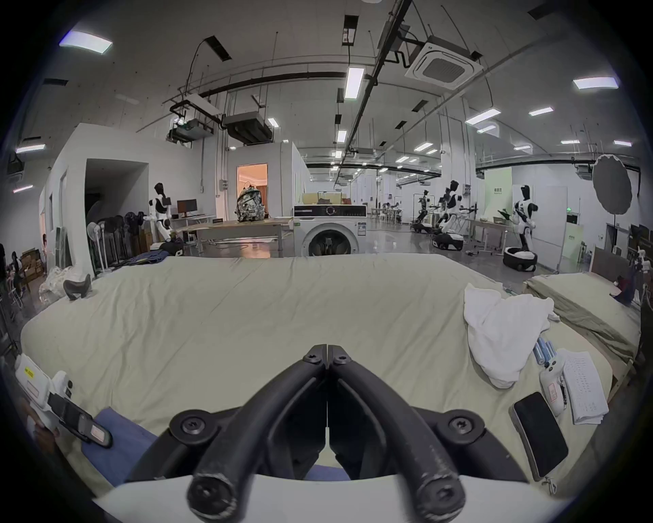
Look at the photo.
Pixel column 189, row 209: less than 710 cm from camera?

yes

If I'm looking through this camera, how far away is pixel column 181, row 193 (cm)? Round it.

approximately 447 cm

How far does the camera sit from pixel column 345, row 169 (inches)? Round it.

approximately 281 in

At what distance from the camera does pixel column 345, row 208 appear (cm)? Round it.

approximately 148 cm

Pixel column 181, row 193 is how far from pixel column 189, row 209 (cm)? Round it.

approximately 62 cm

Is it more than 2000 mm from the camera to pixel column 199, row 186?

yes

